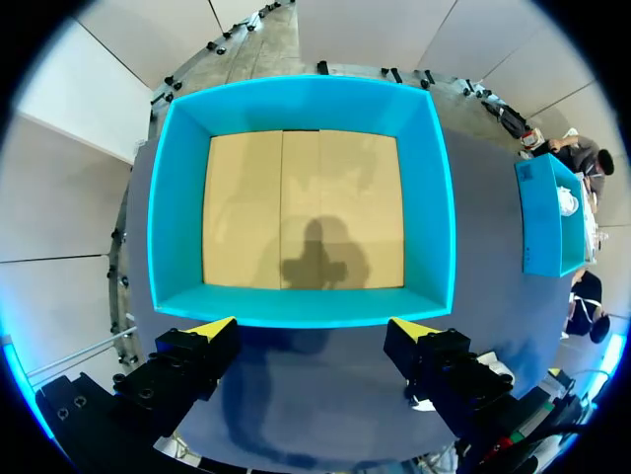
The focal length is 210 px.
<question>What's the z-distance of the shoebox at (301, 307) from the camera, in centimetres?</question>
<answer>25 centimetres</answer>
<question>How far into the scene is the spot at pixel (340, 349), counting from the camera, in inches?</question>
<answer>13 inches</answer>
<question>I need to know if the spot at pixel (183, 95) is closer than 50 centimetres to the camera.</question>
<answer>nope</answer>
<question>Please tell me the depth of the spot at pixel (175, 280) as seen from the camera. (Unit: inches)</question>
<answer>10 inches</answer>
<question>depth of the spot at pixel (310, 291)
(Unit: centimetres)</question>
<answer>33 centimetres</answer>
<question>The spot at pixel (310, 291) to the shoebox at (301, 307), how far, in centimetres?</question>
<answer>8 centimetres</answer>
